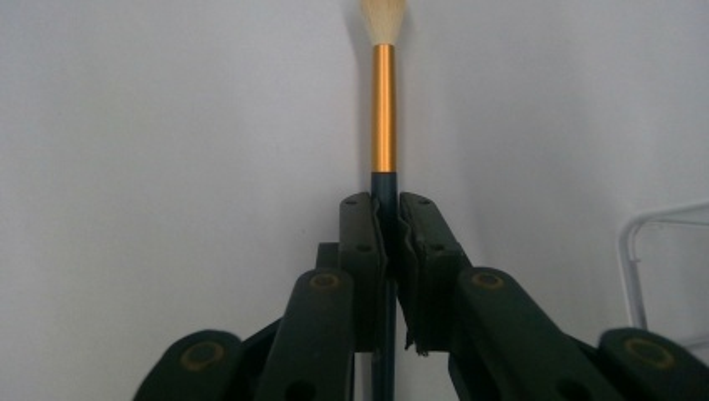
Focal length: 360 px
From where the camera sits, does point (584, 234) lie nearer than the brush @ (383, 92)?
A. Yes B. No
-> B
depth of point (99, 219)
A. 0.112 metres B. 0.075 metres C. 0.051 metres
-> A
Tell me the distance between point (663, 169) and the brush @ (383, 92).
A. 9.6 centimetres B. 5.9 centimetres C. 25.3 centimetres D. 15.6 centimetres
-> A
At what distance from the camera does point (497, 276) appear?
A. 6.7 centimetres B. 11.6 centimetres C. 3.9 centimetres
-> A
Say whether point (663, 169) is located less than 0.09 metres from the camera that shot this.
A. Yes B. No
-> B
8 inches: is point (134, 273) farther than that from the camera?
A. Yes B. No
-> B
